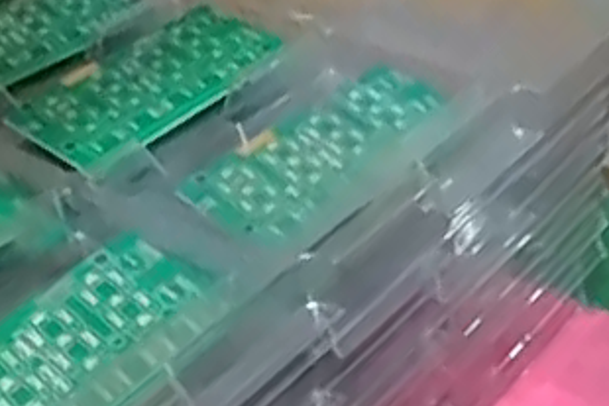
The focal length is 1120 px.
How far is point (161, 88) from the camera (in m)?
0.38
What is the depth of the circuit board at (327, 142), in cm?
36.1
